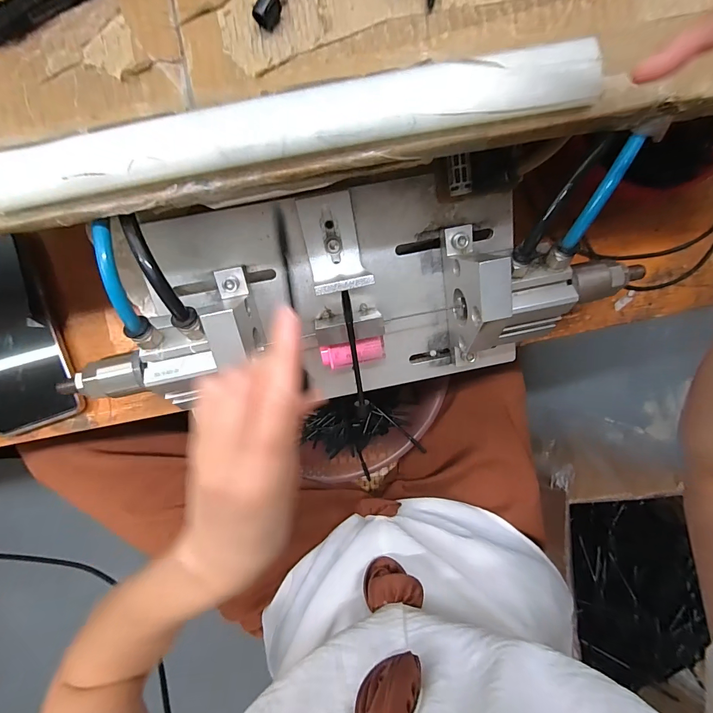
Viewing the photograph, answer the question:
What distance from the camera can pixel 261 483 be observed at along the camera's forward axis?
0.165m

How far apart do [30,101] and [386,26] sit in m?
0.177

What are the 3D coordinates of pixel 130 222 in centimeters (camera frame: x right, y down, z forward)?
(-11.9, -7.1, 18.8)

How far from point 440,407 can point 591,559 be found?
1.489 feet

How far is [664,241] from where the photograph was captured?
324 millimetres

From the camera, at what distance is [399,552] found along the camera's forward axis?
0.356 metres

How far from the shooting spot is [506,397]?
1.519ft

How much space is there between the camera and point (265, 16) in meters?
0.168

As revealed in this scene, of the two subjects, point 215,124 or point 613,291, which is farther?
point 613,291

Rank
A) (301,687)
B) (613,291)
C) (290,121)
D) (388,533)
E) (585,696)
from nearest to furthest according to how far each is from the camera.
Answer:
(290,121), (585,696), (301,687), (613,291), (388,533)

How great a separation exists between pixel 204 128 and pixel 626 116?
20.6cm

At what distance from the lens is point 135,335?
0.204 m

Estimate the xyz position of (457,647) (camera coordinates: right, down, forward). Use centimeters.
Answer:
(6.6, 19.0, 23.4)

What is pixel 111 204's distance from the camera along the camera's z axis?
0.176 metres

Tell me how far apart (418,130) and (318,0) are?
3.21 inches

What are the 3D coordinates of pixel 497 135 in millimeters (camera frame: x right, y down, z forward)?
(70, -110, 179)

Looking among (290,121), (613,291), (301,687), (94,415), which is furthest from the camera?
(94,415)

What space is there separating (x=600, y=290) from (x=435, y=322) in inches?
4.56

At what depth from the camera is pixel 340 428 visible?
1.735 ft

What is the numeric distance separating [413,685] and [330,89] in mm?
322

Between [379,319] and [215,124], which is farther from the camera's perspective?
[379,319]

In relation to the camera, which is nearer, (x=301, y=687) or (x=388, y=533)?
(x=301, y=687)

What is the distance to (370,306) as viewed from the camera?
0.283m
